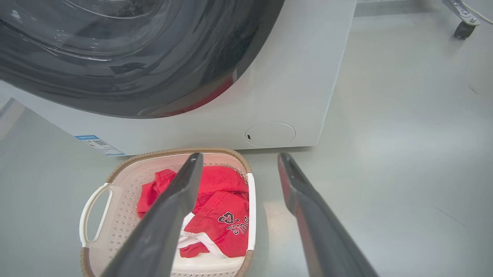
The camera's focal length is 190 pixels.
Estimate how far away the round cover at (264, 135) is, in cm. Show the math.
Actual size ~ 11.7 cm
Edge pixels: (245, 135), (295, 135)
Size in the image = 295 - 245 = 50 px
Depth = focal length * actual size / size in the image = 190 * 11.7 / 50 = 44.5 cm
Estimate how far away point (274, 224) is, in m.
0.422
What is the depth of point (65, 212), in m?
0.527
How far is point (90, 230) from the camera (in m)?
0.482
